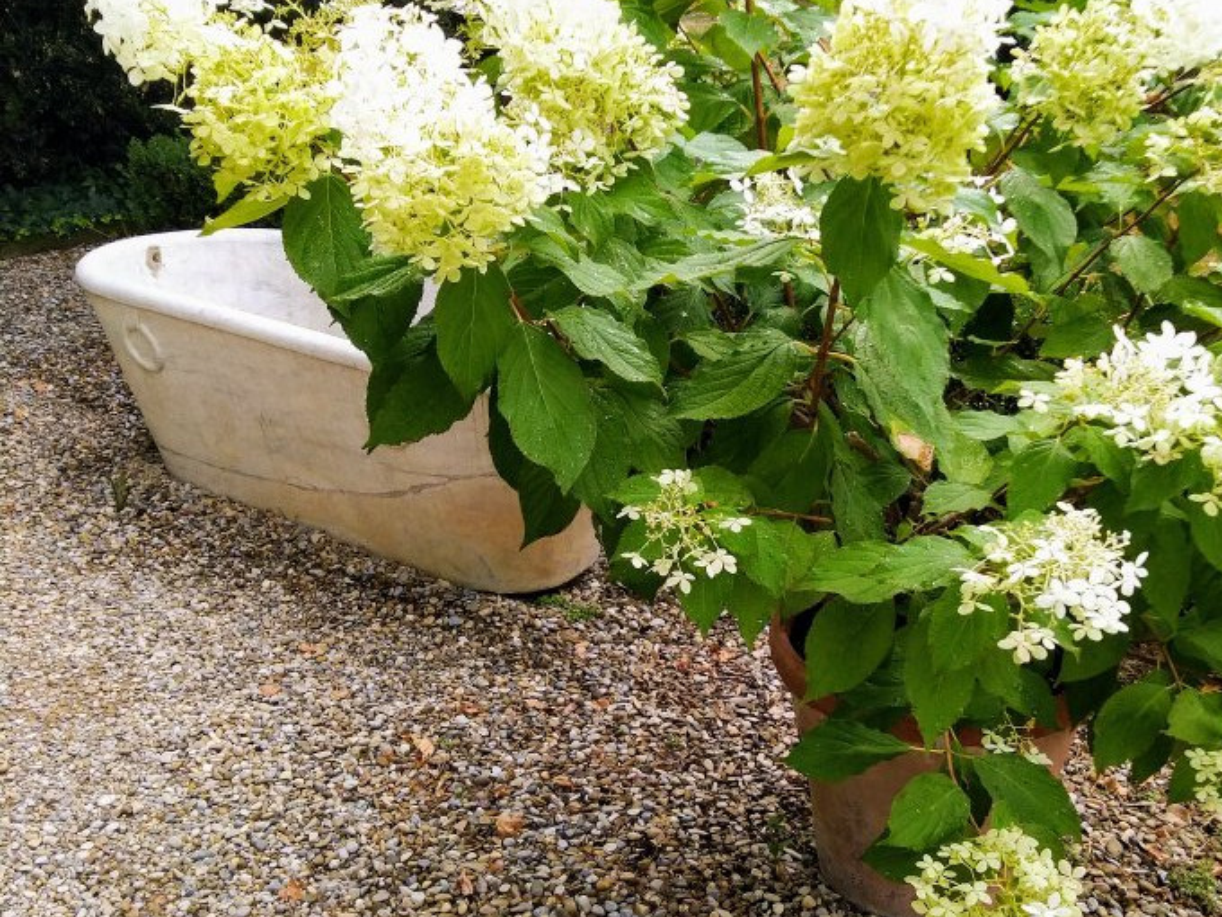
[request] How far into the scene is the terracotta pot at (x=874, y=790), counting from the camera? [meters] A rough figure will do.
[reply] 2.0
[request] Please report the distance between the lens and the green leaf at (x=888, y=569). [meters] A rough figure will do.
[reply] 1.4
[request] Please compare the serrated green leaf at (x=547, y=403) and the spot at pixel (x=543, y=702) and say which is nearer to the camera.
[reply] serrated green leaf at (x=547, y=403)
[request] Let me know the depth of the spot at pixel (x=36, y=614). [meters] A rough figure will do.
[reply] 2.9
